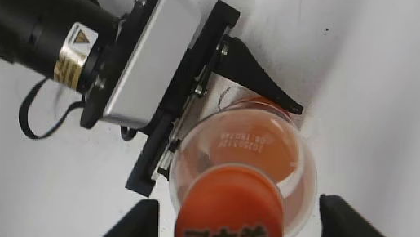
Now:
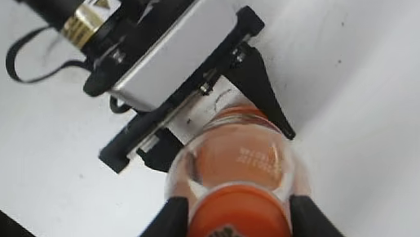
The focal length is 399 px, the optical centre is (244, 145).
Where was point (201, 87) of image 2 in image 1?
[196, 91]
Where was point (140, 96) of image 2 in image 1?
[130, 114]
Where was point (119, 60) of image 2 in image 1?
[101, 87]
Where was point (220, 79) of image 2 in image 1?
[215, 79]
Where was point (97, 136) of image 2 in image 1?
[119, 168]
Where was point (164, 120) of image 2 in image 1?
[173, 133]
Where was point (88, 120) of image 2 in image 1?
[107, 155]
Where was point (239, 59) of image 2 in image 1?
[223, 52]
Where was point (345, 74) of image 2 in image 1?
[337, 40]
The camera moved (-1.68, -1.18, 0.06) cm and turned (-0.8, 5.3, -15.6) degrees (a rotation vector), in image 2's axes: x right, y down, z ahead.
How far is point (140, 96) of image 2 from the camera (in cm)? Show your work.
Match in image 1: (130, 114)
Lens distortion: small
Corrected for the turn = (130, 114) rotated by (0.8, -5.3, 15.6) degrees = (103, 72)
Parallax in x = 103 - 140 = -37 px
Pixels from centre = 103 - 244 = -141 px
Depth = (focal length * move right - pixels from centre * move ahead) / parallax = (399 * (-1.68) - (-141) * 0.06) / (-37) = (-670.32 - (-8.46)) / (-37) = -661.86 / (-37) = 17.9 cm
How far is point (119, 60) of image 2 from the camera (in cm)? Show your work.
Match in image 1: (101, 87)
Lens distortion: small
Corrected for the turn = (101, 87) rotated by (0.8, -5.3, 15.6) degrees = (81, 36)
Parallax in x = 81 - 119 = -38 px
Pixels from centre = 81 - 244 = -163 px
Depth = (focal length * move right - pixels from centre * move ahead) / parallax = (399 * (-1.68) - (-163) * 0.06) / (-38) = (-670.32 - (-9.78)) / (-38) = -660.54 / (-38) = 17.4 cm
